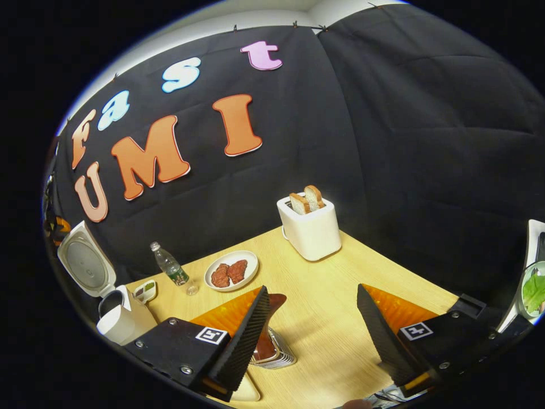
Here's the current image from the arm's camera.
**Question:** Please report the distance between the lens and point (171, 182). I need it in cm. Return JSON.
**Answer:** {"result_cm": 68.9}

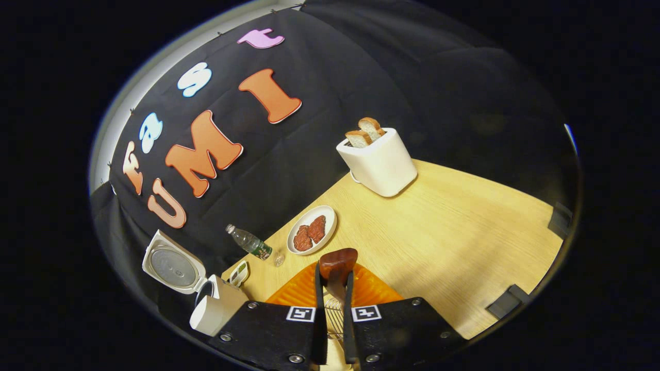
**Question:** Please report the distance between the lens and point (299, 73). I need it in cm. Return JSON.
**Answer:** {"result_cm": 54.7}

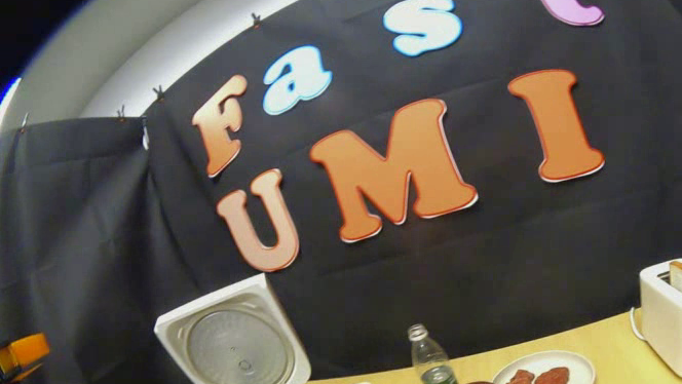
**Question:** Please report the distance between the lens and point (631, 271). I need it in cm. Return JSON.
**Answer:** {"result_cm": 53.3}

